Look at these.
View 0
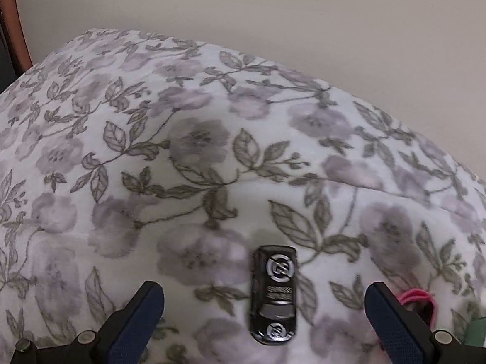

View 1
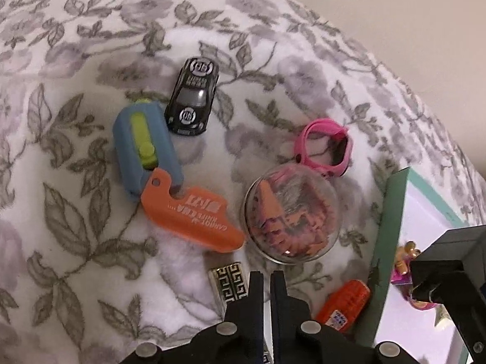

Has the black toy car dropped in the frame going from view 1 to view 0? Yes
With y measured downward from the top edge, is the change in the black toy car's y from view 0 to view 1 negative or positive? Negative
